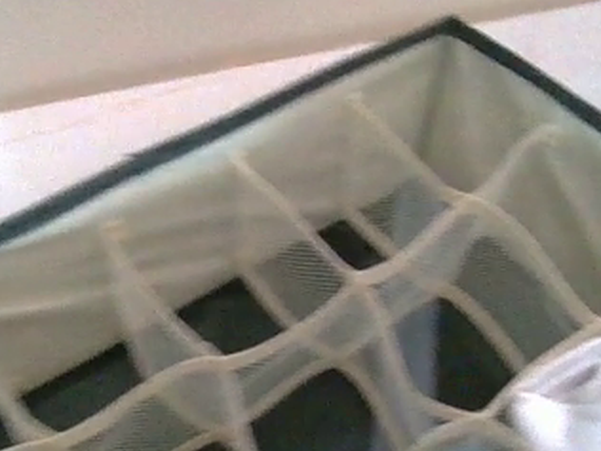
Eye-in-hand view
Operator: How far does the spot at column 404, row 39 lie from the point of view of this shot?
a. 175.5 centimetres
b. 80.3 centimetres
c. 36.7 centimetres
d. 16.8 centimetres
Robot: c
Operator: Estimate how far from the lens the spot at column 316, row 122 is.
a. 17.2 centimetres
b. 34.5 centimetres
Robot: b
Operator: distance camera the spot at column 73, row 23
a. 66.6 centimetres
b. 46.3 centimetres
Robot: b
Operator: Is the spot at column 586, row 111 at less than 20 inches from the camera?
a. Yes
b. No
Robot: a
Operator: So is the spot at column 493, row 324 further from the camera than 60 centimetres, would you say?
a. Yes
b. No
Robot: b
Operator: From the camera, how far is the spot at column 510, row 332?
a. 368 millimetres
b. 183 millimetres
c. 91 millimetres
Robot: a
